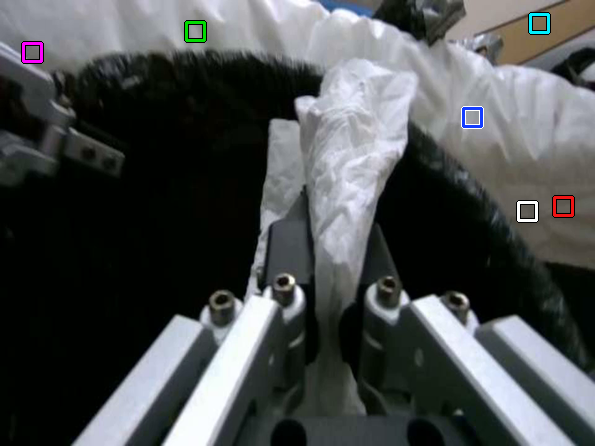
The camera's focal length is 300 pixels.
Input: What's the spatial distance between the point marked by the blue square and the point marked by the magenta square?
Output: Around 0.461 metres.
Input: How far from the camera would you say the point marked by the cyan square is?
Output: Around 1.612 metres.
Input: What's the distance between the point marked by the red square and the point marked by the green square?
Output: Around 0.519 metres.
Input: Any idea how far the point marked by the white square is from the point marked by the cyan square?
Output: Around 1.728 metres.
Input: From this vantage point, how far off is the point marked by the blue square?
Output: Around 0.353 metres.
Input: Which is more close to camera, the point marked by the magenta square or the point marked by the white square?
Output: The point marked by the magenta square.
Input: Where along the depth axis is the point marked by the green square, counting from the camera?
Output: Around 0.294 metres.
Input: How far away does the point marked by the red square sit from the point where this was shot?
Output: Around 0.434 metres.
